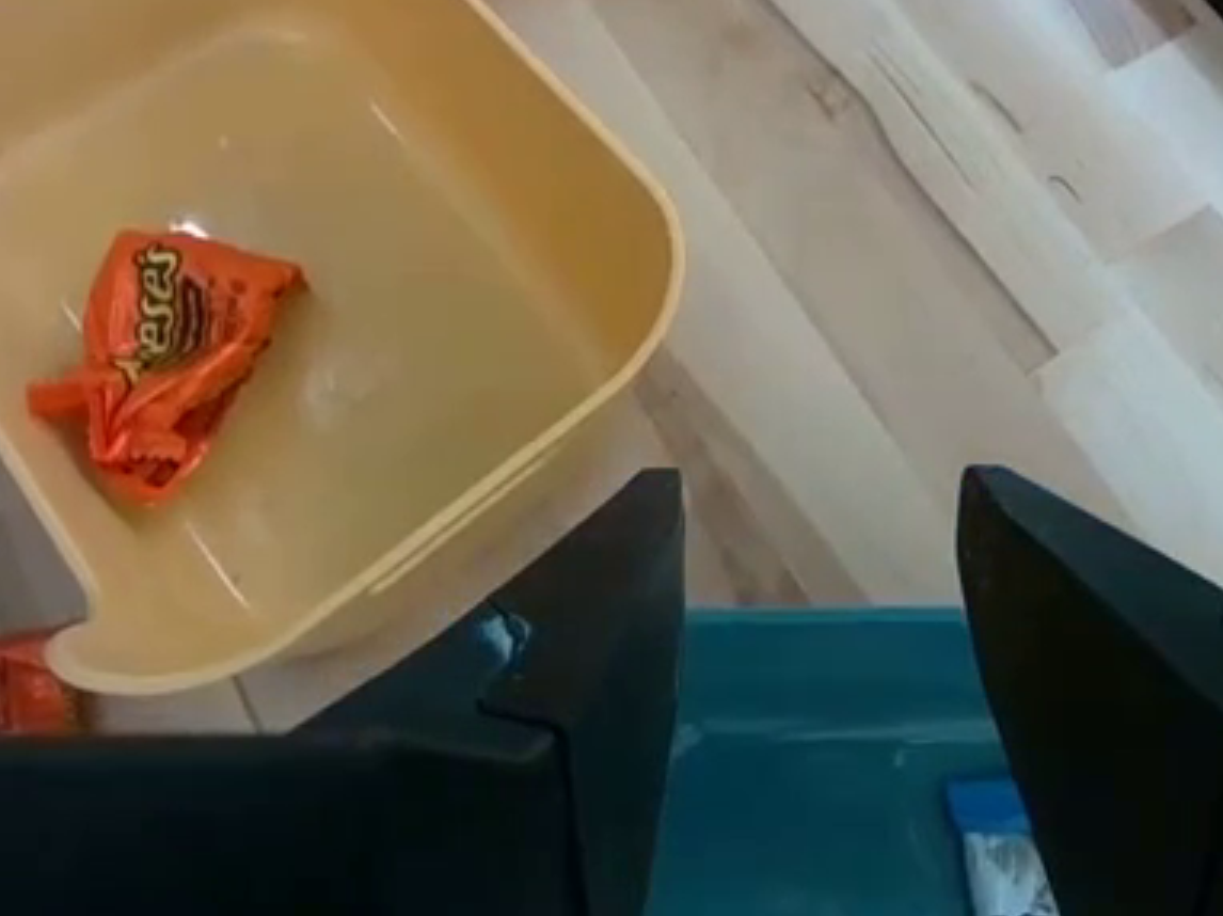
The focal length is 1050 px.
**If the hand sits mid-frame, which side of it, right or left, has more room to spare because of the blue-and-white bar?**
left

**To slide the blue-and-white bar toward the orange packet near (164, 353), which way do I push it, right or left, from the camera's view?**
left

